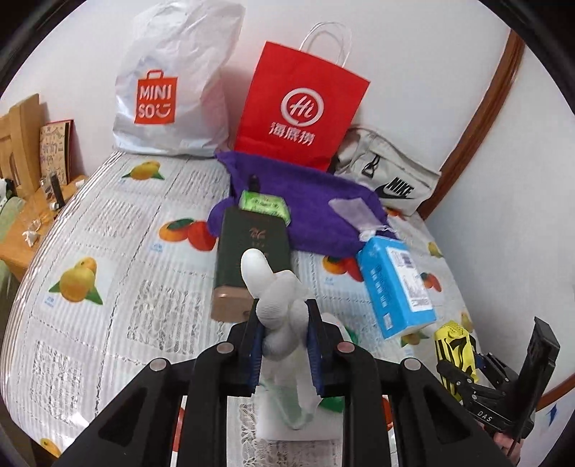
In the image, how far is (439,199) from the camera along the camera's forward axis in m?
0.69

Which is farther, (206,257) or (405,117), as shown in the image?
(405,117)

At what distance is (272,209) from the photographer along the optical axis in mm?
331

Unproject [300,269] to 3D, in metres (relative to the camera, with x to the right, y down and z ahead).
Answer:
(0.024, 0.028, 0.319)

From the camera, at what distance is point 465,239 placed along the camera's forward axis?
0.57 m

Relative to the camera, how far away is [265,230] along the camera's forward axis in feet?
0.82

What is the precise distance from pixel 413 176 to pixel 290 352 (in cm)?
59.9

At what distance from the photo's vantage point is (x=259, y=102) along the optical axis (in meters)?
0.37

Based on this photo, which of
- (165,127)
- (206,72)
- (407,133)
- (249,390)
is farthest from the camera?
(407,133)

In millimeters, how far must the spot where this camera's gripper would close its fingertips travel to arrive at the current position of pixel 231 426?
144

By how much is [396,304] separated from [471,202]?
0.62m

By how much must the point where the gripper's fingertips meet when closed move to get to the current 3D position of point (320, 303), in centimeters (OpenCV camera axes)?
(4.9, 3.8, 16.2)

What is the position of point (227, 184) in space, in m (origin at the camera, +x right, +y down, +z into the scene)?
(-0.104, -0.120, 0.385)

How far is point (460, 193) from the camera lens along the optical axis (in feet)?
1.97

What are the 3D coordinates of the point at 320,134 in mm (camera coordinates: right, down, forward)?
(80, -250, 430)

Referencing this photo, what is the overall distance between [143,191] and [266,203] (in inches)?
8.18

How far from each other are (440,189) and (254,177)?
2.332ft

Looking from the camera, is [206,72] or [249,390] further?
[206,72]

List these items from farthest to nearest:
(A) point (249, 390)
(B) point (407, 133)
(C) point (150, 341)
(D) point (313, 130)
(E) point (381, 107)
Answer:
(B) point (407, 133) → (E) point (381, 107) → (D) point (313, 130) → (C) point (150, 341) → (A) point (249, 390)

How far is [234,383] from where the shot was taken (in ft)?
0.21

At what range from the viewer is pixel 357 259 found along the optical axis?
1.202 feet

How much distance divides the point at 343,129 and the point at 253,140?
0.20 m

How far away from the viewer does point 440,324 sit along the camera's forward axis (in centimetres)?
35.0

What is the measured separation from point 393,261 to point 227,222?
0.812 ft

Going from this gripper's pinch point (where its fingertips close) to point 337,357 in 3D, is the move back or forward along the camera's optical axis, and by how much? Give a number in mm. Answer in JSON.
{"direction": "back", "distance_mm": 59}

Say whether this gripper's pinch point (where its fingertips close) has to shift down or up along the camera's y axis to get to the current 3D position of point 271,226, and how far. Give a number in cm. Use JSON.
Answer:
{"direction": "up", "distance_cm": 6.3}

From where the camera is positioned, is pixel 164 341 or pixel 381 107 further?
pixel 381 107
